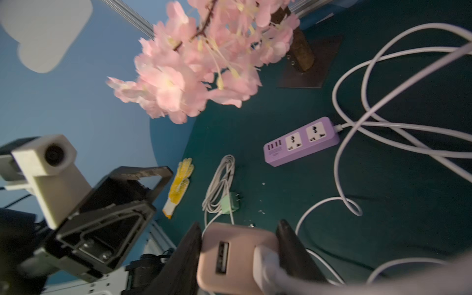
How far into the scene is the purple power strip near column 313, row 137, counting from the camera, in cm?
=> about 34.0 cm
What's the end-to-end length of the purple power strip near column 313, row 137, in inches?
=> about 6.3 in
